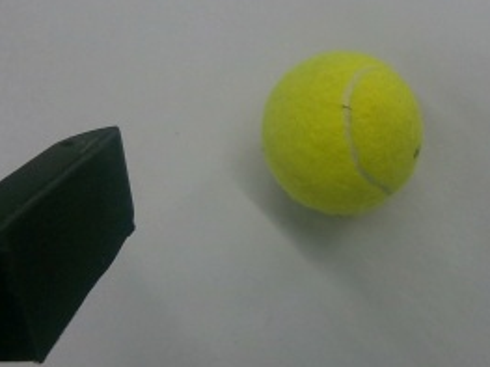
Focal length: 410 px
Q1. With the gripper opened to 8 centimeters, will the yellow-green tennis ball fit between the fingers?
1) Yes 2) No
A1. 1

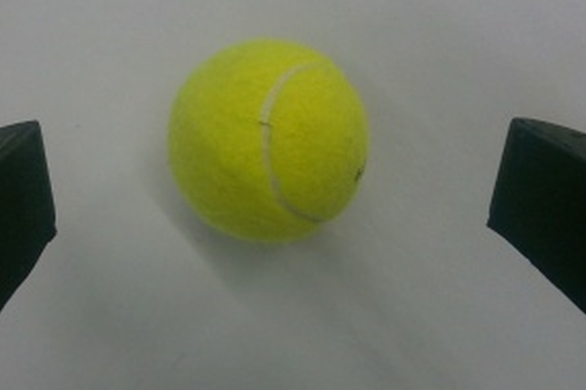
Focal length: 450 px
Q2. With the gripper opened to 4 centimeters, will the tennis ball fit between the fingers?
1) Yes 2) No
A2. 2

